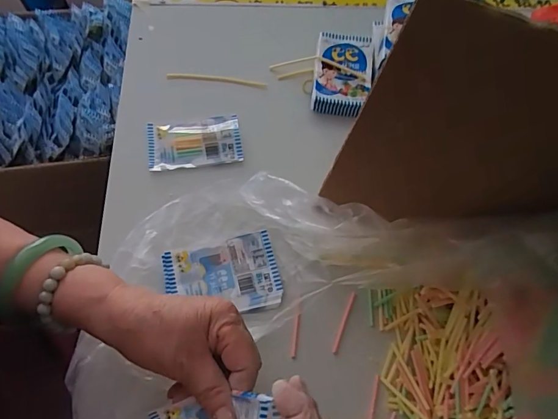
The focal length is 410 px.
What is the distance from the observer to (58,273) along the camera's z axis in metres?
0.293

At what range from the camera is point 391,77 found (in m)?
0.243

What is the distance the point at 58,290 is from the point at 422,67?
11.06 inches

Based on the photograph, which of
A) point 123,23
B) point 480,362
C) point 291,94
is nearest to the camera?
point 480,362

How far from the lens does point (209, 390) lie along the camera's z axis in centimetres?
27.9

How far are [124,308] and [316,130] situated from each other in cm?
33.2

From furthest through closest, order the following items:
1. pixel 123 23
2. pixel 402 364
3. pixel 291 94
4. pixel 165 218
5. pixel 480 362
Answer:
pixel 123 23
pixel 291 94
pixel 165 218
pixel 402 364
pixel 480 362

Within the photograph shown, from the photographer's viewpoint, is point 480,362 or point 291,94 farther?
point 291,94

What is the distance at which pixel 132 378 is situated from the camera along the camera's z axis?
1.142 feet

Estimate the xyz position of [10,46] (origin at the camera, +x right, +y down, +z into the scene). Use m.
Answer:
(-0.407, -0.246, 0.615)

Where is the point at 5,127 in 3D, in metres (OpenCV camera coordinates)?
(-0.376, -0.113, 0.559)

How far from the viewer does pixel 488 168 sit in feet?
0.978

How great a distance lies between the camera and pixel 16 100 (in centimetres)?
58.8

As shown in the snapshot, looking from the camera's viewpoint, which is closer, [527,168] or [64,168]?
[527,168]

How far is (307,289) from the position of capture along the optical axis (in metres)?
0.382

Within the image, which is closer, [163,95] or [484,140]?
[484,140]

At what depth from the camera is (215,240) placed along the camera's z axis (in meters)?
0.413

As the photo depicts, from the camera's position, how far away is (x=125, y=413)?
0.337m

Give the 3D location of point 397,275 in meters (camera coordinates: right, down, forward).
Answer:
(0.099, 0.055, 0.341)

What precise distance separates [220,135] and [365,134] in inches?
8.60

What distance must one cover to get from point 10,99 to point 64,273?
1.394 feet

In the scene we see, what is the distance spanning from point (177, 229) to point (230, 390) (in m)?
0.185

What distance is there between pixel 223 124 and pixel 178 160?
0.067 meters
